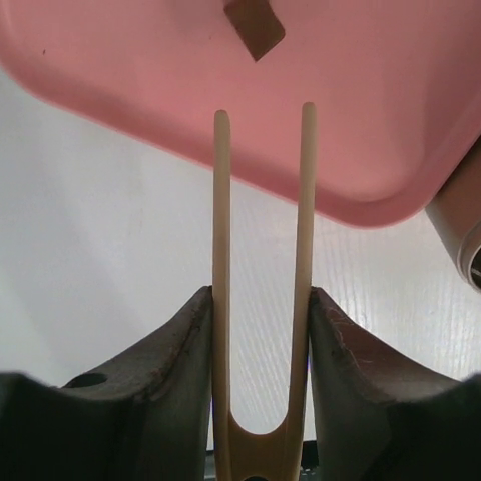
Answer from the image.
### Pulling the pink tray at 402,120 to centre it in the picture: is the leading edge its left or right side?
left

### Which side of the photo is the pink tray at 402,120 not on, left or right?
left

